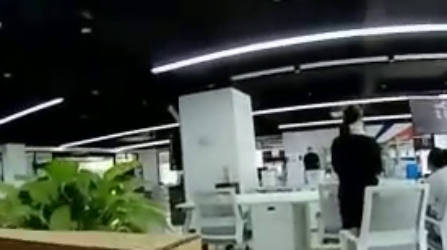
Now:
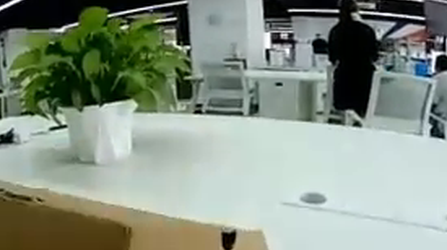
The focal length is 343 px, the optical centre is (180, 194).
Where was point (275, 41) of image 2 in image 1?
[267, 159]
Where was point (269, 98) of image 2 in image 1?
[262, 222]
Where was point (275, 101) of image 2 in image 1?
[268, 225]
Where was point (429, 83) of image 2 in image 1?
[422, 189]
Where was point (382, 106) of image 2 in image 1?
[376, 221]
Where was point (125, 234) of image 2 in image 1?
moved
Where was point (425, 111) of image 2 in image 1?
[420, 217]
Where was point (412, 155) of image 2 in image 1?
out of view
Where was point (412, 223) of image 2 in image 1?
out of view
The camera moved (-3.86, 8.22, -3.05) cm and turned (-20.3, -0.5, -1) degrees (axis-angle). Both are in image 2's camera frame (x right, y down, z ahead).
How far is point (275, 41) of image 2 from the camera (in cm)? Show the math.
Match in image 1: (267, 159)
Lens distortion: too large to triangulate
Estimated depth: about 539.7 cm
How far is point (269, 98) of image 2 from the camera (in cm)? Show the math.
Match in image 1: (262, 222)
Lens distortion: too large to triangulate
Estimated depth: about 314.2 cm
